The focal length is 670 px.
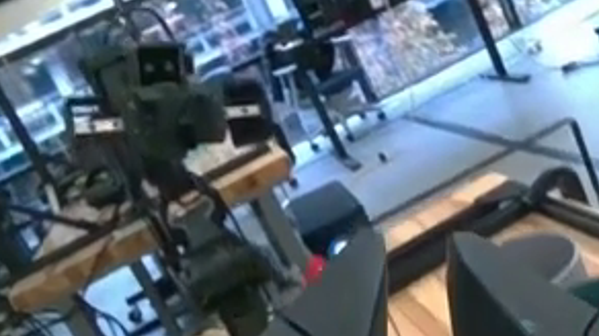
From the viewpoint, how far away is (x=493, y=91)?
471.3 cm

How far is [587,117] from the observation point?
3.433m

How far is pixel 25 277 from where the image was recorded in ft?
6.050

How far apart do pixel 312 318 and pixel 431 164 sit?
3.795m

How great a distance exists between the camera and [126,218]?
1.832m

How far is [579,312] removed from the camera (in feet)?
0.248

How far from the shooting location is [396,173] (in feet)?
12.990

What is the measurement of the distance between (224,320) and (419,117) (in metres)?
4.212

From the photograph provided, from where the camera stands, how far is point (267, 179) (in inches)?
69.94

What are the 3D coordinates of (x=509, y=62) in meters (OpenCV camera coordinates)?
(1.547, -0.776, 4.756)

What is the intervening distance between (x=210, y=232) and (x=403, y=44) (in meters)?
4.082

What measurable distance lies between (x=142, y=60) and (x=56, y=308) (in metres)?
1.313

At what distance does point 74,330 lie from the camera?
6.003 ft

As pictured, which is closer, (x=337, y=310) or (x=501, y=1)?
(x=337, y=310)

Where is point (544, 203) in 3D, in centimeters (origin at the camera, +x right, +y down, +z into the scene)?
(30.0, 4.4, 79.2)

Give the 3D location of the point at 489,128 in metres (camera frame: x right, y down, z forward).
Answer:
(1.159, -0.244, 3.973)

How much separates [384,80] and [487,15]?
0.886 metres

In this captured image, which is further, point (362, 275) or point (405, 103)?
point (405, 103)

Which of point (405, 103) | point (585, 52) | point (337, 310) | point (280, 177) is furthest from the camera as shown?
point (405, 103)

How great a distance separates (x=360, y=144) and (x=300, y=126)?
46.7 cm

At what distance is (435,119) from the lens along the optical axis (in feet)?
15.231

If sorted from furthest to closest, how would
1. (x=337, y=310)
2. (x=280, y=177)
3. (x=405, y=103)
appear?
1. (x=405, y=103)
2. (x=280, y=177)
3. (x=337, y=310)

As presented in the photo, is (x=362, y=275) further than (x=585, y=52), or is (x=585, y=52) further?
(x=585, y=52)
